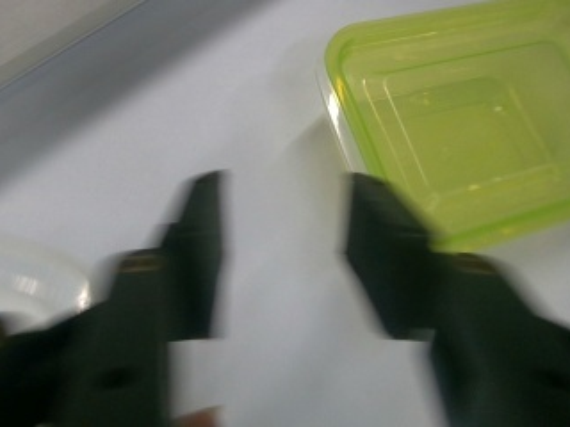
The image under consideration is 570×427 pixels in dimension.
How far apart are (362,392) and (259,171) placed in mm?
117

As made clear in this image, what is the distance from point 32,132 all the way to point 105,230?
0.209ft

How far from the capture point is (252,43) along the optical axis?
0.736 feet

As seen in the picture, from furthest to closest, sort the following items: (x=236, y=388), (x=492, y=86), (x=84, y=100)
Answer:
(x=492, y=86)
(x=84, y=100)
(x=236, y=388)

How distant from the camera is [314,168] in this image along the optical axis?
0.683ft

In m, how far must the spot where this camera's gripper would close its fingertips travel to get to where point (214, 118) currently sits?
0.114

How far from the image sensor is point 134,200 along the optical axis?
0.183 m

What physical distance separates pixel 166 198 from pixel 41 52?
100mm

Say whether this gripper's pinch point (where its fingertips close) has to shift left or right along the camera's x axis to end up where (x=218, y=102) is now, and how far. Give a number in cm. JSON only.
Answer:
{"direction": "left", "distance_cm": 3.4}

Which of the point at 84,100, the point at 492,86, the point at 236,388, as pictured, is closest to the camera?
the point at 236,388

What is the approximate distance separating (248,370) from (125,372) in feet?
0.419

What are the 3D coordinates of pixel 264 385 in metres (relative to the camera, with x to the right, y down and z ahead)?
(-0.009, 0.076, 0.170)

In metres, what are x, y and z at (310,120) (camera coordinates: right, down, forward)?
(0.014, -0.052, 0.217)

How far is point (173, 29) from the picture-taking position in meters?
0.217

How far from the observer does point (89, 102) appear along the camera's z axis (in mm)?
194

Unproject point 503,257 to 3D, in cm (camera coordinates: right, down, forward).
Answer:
(11.7, 2.4, 21.5)

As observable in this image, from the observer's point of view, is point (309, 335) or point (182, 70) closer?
point (309, 335)

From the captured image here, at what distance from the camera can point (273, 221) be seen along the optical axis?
19.4cm

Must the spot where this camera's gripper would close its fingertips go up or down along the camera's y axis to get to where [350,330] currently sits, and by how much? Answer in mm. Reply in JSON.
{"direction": "down", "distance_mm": 60}

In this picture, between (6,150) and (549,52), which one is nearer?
(6,150)

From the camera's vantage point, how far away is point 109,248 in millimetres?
174

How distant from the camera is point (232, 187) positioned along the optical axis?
195 millimetres

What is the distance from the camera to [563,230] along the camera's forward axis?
0.229 metres

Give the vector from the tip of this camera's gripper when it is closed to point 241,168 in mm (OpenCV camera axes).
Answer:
(-21, -19, 92)

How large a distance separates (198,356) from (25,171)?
0.120 meters

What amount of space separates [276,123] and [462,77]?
0.352ft

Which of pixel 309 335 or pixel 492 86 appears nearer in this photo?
pixel 309 335
